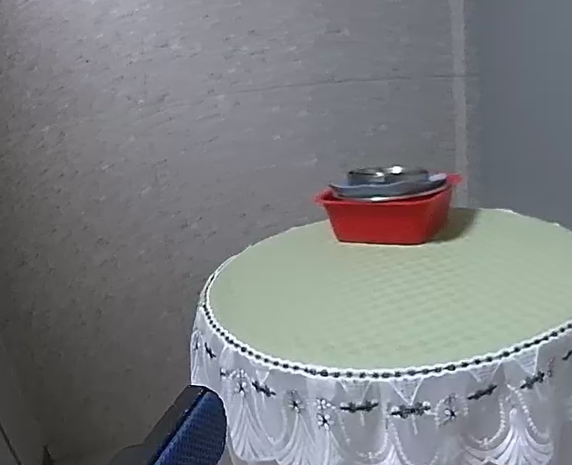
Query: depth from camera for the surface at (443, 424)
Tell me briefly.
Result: 0.51 metres from the camera.
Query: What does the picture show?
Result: A red container holding stacked dishes sits on a round, lace-trimmed table beside a grey wall.
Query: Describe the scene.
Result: A round table with a pale green cover and a white, frilly lace edge stands near a grey textured wall. A red container sits toward the back of the table, with a bluish item and shiny metal dishes stacked on it. A dark object with a blue textured surface, probably part of the gripper, pokes in at the bottom left.
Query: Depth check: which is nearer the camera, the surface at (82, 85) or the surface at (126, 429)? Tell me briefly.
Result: The surface at (82, 85).
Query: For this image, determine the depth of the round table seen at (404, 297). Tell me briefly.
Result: That's 0.72 metres.
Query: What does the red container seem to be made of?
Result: Plastic
